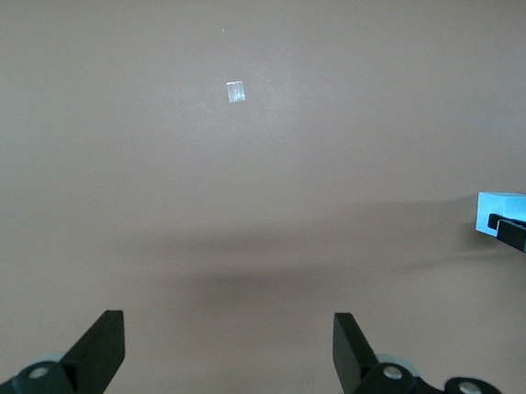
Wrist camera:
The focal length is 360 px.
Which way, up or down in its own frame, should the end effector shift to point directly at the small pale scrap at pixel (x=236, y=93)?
up
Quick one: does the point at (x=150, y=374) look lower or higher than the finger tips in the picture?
lower
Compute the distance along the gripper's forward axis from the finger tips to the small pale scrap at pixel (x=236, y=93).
399 millimeters
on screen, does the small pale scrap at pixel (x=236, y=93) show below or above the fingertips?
above
